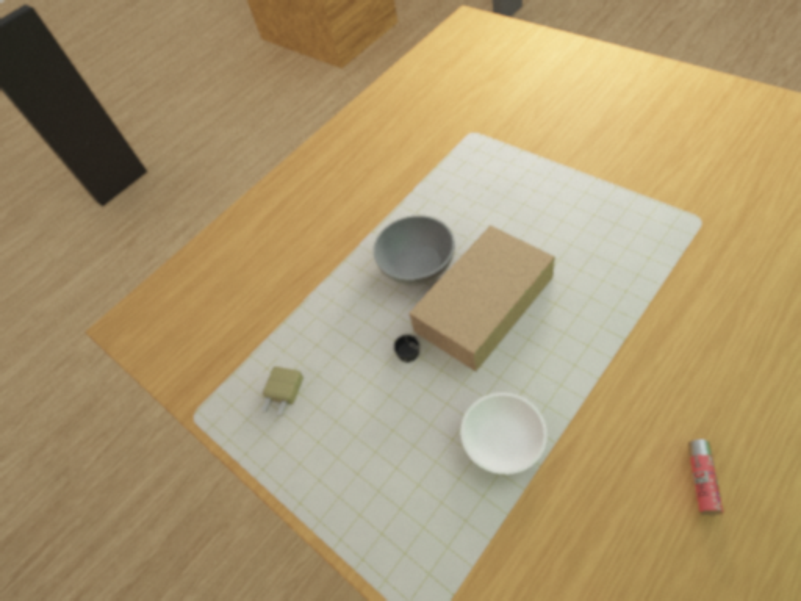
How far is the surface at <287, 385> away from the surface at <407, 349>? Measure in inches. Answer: Around 6in
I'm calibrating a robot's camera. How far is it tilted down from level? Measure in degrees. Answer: Around 54 deg
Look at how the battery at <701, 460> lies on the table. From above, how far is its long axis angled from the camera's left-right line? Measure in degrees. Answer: Around 84 deg
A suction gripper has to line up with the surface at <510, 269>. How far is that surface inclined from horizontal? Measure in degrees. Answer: Around 0 deg
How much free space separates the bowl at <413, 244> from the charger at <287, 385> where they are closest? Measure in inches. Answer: Around 7in
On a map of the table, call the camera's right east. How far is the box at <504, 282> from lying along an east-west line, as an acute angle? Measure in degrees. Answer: Around 49 deg
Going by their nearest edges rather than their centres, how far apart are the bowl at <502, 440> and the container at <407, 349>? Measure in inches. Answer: Around 4in
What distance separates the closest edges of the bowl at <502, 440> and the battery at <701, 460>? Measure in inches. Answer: Around 6in
